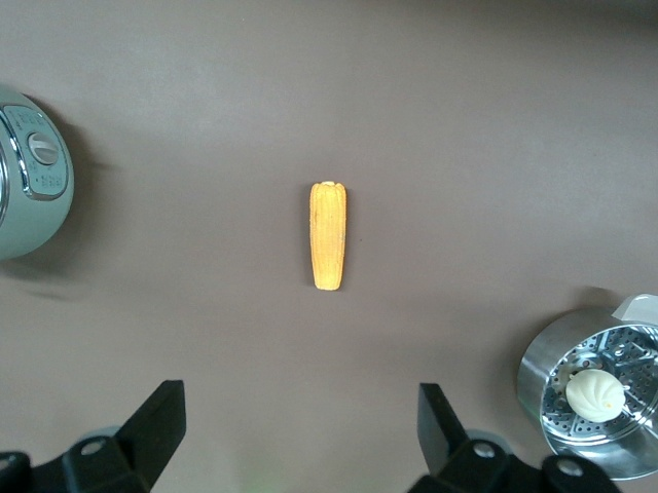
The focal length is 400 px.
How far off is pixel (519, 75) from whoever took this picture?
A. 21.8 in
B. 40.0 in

A

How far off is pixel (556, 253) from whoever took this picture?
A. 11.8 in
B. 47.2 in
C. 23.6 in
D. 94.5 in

C

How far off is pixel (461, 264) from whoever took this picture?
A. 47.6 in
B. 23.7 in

B

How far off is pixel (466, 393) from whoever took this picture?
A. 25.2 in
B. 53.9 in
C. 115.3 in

A

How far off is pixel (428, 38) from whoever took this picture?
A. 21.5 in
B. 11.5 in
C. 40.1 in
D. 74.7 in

A

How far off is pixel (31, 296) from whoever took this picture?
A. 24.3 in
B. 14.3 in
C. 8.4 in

A

